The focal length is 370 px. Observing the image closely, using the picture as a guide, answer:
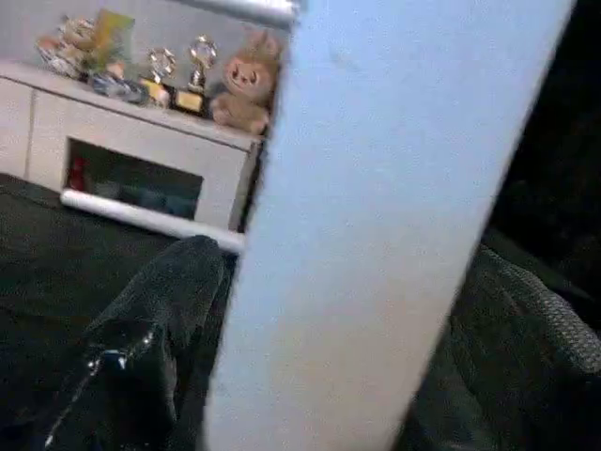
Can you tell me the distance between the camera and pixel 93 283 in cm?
43.7

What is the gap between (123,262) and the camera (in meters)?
0.511

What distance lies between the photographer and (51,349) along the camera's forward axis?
0.317 meters

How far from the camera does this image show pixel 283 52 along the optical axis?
0.860 m

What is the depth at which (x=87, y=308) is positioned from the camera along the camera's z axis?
15.22 inches

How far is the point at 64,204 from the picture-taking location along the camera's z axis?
0.647m

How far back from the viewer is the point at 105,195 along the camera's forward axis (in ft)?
2.386

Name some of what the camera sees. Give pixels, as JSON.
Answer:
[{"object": "slanted leg", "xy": [376, 216]}, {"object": "cabinet", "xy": [122, 141]}]

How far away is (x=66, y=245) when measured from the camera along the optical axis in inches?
19.97
